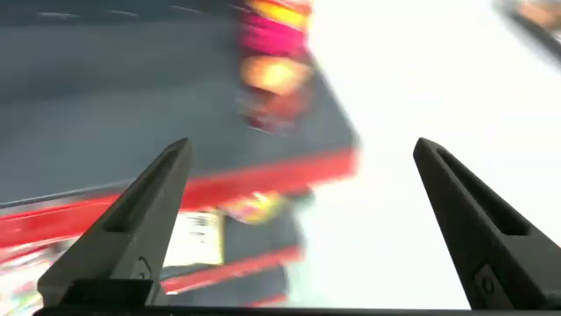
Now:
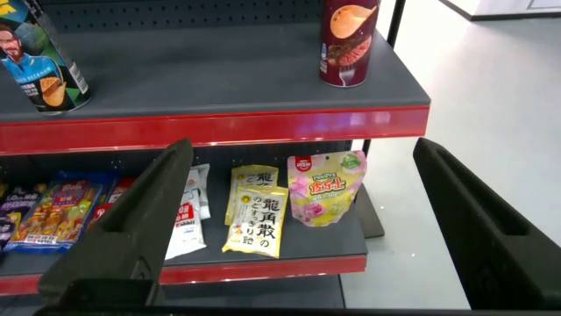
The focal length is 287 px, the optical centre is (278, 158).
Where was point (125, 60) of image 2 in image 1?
out of view
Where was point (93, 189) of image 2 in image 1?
out of view
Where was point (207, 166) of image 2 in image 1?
hidden
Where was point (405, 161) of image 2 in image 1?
hidden
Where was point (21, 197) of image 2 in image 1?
out of view
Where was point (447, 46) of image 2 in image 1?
out of view
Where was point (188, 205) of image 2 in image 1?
hidden
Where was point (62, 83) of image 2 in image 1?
out of view
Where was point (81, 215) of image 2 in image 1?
out of view
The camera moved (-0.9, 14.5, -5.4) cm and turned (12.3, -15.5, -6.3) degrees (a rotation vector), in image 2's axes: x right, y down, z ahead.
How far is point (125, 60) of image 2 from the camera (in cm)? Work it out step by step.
In image 1: out of view, so can't triangulate
Estimated depth ≈ 46.6 cm
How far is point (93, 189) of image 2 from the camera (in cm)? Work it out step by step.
In image 1: out of view, so can't triangulate
Estimated depth ≈ 76.5 cm
